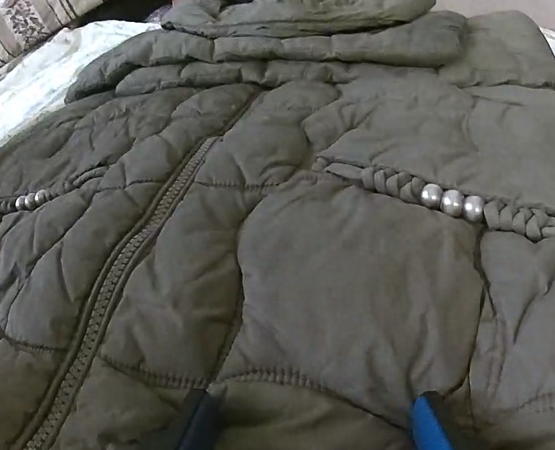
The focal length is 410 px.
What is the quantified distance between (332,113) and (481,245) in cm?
13.4

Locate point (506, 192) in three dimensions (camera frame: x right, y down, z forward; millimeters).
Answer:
(95, -17, 152)

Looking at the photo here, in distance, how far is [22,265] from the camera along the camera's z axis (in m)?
0.17

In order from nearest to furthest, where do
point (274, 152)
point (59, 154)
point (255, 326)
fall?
point (255, 326) → point (274, 152) → point (59, 154)

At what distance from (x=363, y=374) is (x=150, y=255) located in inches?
3.58

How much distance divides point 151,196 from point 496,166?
162 mm

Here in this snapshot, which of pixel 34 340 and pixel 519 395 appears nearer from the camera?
pixel 519 395

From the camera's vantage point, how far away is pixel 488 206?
14.8 cm

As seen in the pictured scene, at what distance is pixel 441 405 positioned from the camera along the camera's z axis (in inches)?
3.53

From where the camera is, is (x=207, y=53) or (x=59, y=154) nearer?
(x=59, y=154)

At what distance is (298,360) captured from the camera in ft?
0.36

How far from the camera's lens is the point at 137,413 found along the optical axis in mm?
104

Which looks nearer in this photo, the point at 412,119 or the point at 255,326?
the point at 255,326

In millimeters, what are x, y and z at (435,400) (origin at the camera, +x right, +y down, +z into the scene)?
(40, 44, 92)

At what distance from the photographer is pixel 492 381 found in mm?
97

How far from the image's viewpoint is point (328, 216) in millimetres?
154

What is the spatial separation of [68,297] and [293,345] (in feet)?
0.30

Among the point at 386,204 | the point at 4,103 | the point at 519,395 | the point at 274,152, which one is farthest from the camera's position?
the point at 4,103

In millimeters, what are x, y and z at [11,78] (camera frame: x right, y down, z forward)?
(-547, -324, 677)

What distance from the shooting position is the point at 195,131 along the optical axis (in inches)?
9.70

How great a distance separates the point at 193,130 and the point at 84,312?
147 mm

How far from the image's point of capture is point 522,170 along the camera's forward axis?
16.3 cm
